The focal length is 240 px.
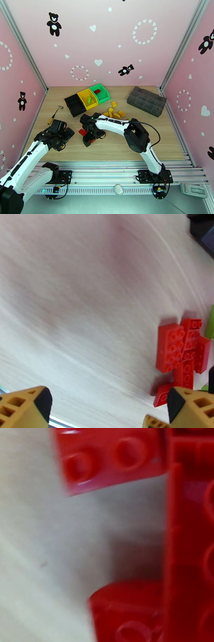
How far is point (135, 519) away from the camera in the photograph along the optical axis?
0.290 feet

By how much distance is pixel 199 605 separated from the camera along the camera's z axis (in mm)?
56

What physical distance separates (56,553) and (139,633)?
52 millimetres

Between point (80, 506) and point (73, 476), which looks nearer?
point (73, 476)

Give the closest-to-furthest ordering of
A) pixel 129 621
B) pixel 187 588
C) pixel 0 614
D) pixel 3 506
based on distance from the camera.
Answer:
pixel 187 588 < pixel 129 621 < pixel 3 506 < pixel 0 614

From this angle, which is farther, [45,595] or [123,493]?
[45,595]

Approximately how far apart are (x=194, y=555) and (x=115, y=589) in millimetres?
37

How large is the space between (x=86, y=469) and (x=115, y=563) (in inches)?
1.78

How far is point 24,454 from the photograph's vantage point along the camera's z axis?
0.315 ft

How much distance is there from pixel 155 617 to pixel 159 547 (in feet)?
0.089

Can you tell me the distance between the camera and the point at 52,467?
0.306 feet

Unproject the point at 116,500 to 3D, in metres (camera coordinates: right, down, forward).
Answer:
(0.003, -0.013, 0.088)

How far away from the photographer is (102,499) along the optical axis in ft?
0.296

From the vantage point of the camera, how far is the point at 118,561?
0.318 feet

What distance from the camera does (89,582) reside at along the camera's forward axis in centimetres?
10.6

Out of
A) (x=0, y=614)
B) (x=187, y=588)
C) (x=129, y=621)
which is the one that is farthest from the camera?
(x=0, y=614)

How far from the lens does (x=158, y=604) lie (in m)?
0.074

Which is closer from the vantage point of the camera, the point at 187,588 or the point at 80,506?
the point at 187,588

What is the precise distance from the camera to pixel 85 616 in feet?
0.377

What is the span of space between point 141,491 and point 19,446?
6.0 cm

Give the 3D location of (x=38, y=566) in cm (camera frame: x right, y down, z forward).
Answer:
(-3.5, 1.5, 11.4)

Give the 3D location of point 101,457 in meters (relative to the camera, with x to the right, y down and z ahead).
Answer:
(-0.002, -0.022, 0.065)

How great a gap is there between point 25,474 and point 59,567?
0.151ft
